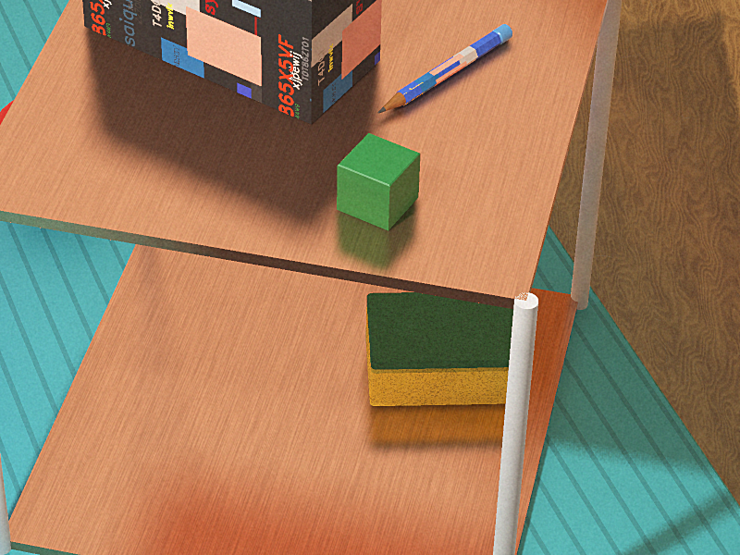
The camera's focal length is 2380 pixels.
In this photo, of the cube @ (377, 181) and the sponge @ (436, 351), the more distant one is the sponge.
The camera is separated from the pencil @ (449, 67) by 1.17 m.
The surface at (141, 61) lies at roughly 1.18 m from the camera.
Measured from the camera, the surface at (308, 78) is 1.13 m away.
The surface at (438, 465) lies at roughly 1.31 m from the camera.
